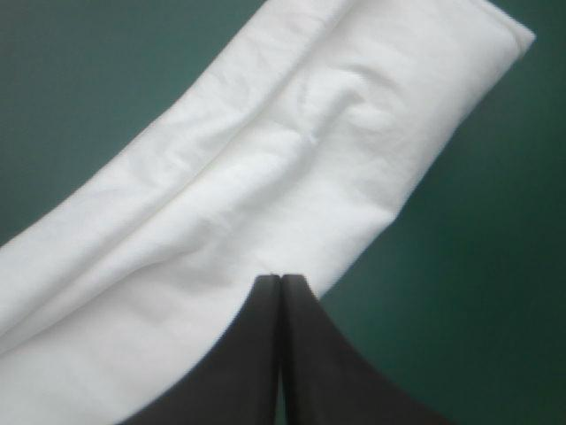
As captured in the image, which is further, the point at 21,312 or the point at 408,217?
the point at 408,217

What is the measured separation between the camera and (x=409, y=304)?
0.737ft

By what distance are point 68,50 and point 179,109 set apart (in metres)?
0.06

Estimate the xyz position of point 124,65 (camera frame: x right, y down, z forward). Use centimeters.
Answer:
(-7.8, -6.3, 22.1)

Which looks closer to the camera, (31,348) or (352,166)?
(31,348)

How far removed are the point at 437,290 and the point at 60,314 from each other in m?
0.18

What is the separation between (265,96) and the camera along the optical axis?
0.757 feet

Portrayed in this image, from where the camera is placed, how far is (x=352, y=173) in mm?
232

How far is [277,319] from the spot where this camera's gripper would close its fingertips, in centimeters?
2.7

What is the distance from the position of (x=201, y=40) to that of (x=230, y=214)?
97 mm

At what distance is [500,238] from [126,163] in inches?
8.02

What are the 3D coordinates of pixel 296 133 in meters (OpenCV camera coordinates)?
(0.009, -0.030, 0.228)

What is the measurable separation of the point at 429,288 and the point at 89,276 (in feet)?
0.54

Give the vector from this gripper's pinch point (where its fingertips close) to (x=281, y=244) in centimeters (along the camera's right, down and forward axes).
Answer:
(0.0, -0.5, 9.4)

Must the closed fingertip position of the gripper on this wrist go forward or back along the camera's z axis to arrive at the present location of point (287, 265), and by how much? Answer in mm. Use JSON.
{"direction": "forward", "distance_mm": 92}

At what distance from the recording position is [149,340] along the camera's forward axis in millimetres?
183

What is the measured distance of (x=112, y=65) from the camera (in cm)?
22.0

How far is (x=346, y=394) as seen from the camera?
66mm

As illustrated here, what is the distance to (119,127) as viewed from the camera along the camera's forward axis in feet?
0.69

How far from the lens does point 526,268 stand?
246mm

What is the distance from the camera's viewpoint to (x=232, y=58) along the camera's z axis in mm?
233

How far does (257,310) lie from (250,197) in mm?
123

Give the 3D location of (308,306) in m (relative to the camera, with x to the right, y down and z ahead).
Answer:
(0.006, 0.026, 0.096)

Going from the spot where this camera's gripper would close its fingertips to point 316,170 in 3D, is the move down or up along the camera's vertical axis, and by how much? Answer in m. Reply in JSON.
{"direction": "up", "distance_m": 0.042}
